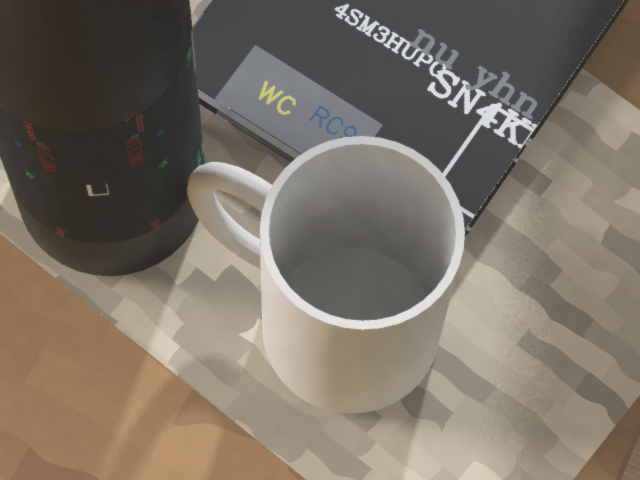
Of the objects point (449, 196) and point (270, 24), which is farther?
point (270, 24)

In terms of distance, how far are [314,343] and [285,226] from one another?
2.08 inches

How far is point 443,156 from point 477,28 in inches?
2.28

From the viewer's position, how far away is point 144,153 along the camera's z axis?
698mm

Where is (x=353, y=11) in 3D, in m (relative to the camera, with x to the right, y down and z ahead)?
(0.014, -0.093, 0.827)

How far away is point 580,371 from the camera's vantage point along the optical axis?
0.796 metres

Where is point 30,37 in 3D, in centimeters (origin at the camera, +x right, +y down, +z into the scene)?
(-8.8, -6.1, 61.5)

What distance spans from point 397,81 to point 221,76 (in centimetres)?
7.1

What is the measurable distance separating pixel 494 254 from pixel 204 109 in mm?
132

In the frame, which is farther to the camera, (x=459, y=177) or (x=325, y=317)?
(x=459, y=177)

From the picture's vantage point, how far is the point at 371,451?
0.783 m

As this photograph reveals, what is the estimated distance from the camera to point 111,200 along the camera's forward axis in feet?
2.379

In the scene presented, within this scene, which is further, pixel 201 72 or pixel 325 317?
pixel 201 72

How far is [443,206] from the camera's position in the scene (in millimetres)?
709

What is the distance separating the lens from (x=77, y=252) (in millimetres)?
782

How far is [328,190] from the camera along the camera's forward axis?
0.741 metres

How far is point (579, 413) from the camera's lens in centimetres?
79.0

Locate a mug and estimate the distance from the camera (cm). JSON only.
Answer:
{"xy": [345, 262], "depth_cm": 80.4}
